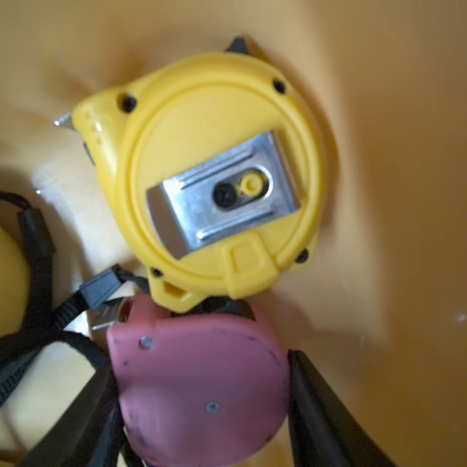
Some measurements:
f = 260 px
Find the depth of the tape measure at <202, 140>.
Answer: I'd estimate 6.6 cm.
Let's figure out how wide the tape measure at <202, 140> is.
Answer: Somewhere near 5.7 cm.
